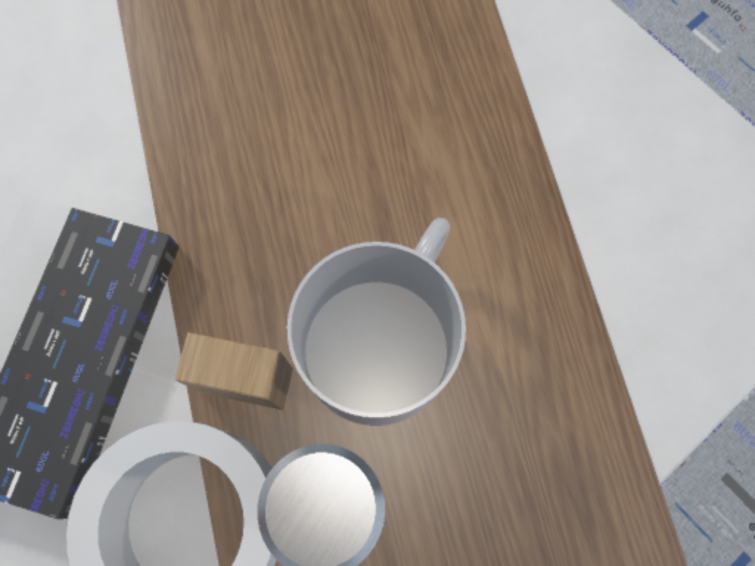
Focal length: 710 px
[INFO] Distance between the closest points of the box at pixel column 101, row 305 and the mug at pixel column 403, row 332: 10 cm
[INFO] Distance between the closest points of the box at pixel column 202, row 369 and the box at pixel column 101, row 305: 4 cm
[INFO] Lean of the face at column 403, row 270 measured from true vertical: 0 deg
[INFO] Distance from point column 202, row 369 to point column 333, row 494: 12 cm
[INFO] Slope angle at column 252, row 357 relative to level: 0 deg
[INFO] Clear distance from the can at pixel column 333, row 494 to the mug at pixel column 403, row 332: 2 cm
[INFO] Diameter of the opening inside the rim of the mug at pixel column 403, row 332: 9 cm
